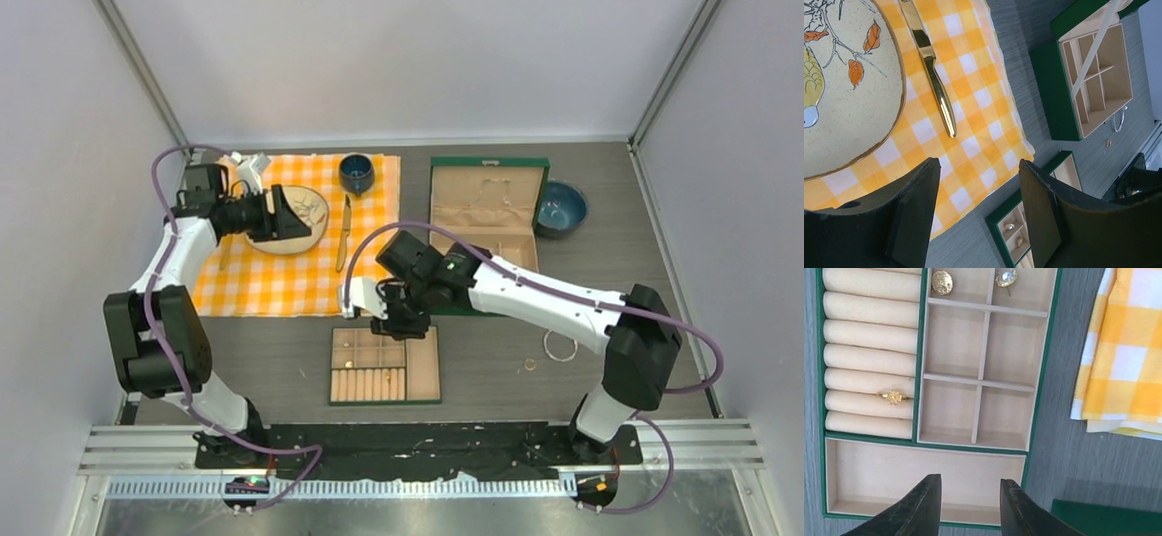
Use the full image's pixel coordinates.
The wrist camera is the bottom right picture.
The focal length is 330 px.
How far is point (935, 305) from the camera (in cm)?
22.1
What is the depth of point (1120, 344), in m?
0.233
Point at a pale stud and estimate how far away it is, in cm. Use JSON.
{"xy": [1006, 277], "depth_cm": 21.8}
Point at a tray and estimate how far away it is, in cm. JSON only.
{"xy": [921, 346], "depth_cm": 22.0}
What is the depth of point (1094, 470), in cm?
27.9
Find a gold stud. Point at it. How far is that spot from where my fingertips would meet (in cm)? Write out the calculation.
Where the fingertips would meet: at (968, 486), depth ~ 14.9 cm
Gold stud: at (943, 281), depth ~ 21.3 cm
Ahead = object depth - fingertip depth = 21.3 - 14.9 = 6.4 cm
Right of the fingertips ~ -1.8 cm
Down from the fingertips ~ -12.5 cm
Straight-line distance = sqrt(ahead**2 + right**2 + down**2) = sqrt(6.4**2 + (-1.8)**2 + (-12.5)**2) = 14.2 cm
